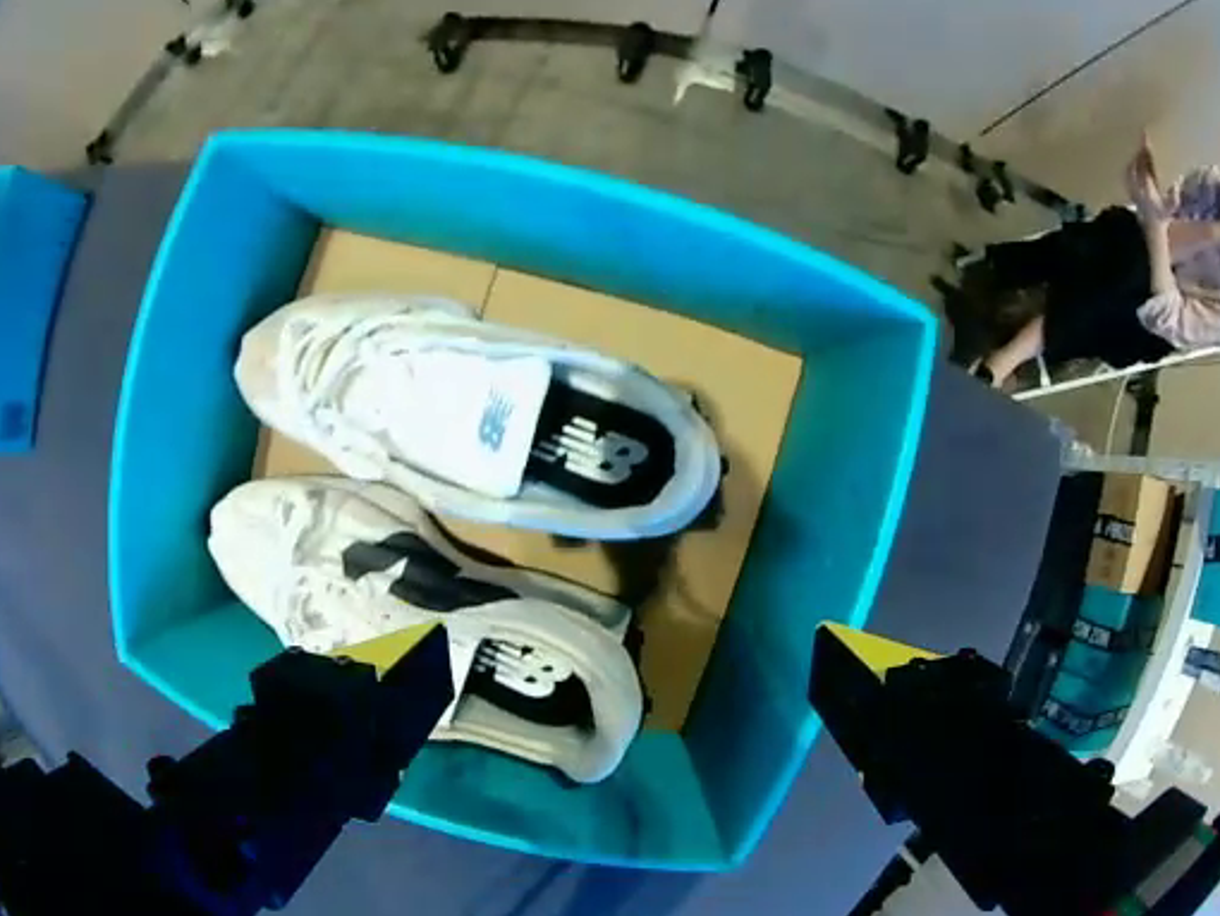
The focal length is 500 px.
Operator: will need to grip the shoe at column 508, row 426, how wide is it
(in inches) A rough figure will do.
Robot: 3
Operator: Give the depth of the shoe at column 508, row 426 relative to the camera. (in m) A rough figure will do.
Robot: 0.20
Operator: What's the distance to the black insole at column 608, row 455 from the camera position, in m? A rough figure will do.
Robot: 0.27
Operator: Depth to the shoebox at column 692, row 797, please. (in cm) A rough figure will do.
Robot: 25
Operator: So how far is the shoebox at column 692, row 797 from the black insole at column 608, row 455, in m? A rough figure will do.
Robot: 0.21
